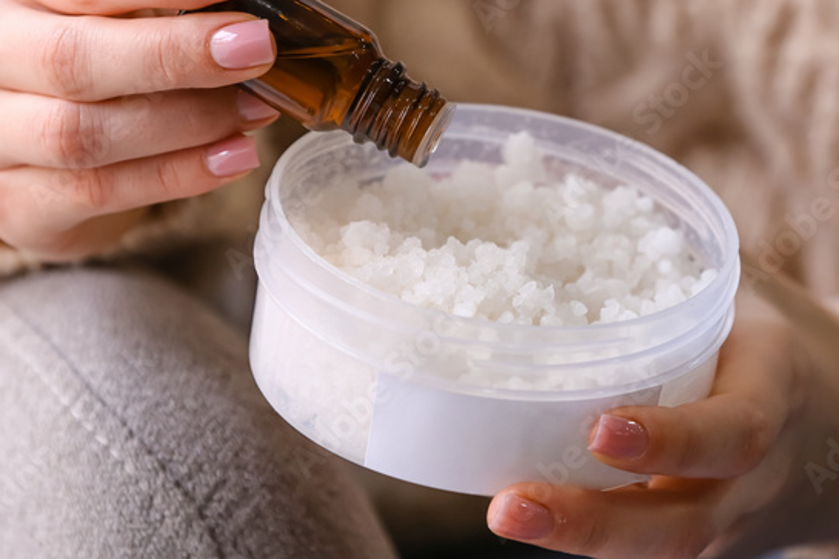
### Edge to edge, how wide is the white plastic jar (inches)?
3.9 in

